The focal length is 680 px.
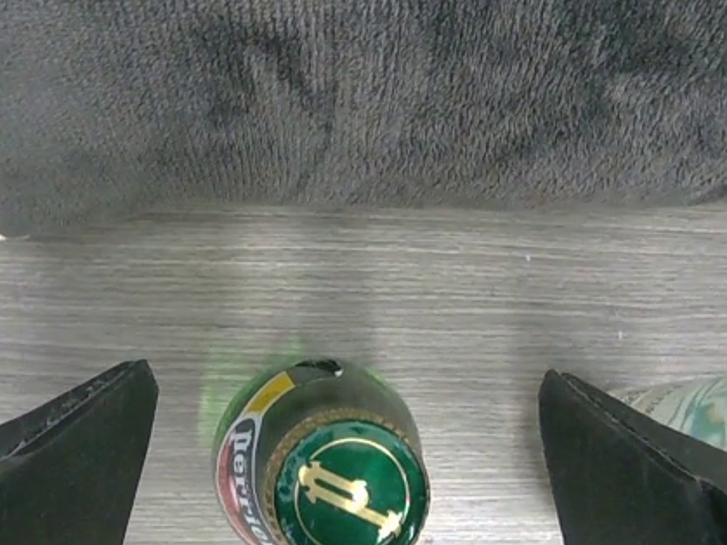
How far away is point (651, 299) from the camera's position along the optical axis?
0.32 m

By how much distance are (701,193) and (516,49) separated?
10.5cm

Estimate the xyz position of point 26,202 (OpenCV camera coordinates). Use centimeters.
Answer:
(-9.8, -2.0, 19.6)

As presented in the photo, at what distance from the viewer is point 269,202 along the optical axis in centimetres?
22.2

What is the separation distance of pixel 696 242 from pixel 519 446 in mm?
135

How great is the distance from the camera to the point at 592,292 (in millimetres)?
319

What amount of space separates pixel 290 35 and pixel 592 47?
0.07m

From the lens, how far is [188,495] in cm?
27.7

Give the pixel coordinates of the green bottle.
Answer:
(327, 471)

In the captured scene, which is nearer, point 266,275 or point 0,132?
point 0,132

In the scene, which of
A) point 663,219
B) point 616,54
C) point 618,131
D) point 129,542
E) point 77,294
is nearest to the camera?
point 616,54

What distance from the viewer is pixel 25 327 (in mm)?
286

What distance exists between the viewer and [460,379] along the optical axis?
0.30m

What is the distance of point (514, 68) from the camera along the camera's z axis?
156 millimetres

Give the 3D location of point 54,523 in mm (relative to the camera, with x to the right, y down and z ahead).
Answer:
(-46, 37, 99)

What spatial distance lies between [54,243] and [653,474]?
27.0cm

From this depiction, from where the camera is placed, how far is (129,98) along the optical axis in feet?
0.52

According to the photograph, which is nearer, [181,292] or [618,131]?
[618,131]
